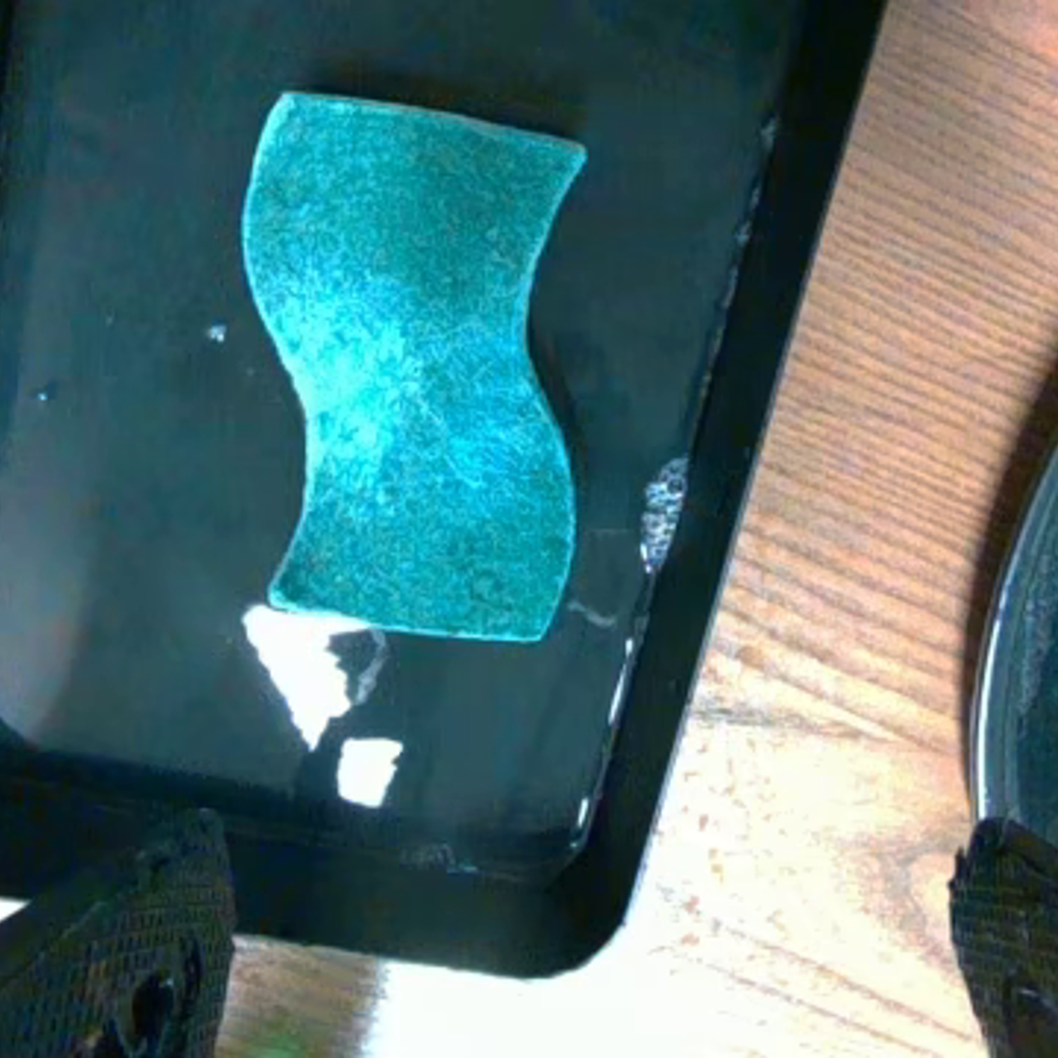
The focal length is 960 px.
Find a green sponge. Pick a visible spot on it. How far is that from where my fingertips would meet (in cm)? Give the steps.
Where the fingertips would meet: pixel (585, 867), depth ≈ 9.5 cm
Green sponge: pixel (401, 195), depth ≈ 20.5 cm
Ahead = object depth - fingertip depth = 20.5 - 9.5 = 11.0 cm
Right of the fingertips ≈ -4.1 cm
Down from the fingertips ≈ -10.5 cm
Total distance = √(ahead² + right² + down²) = √(11.0² + (-4.1)² + (-10.5)²) = 15.7 cm
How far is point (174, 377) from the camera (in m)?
0.229
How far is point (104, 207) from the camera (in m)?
0.219
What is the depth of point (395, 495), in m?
0.215
